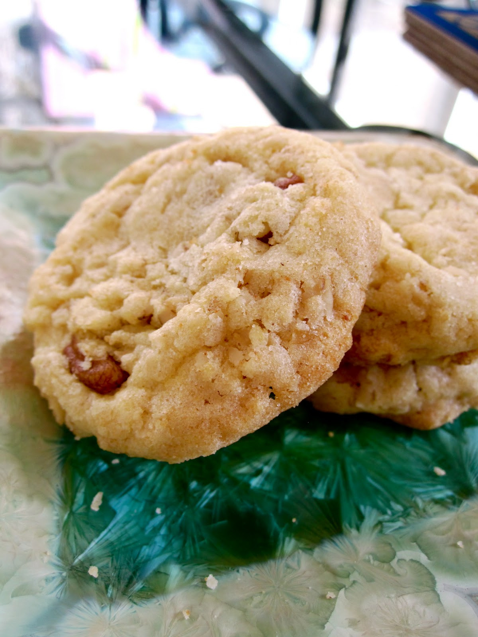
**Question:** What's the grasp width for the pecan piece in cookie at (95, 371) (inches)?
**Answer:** Approximately 0.3 inches.

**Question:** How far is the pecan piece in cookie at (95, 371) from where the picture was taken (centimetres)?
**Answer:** Approximately 13.3 centimetres.

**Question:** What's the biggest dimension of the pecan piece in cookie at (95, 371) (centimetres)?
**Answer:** Approximately 1.2 centimetres.

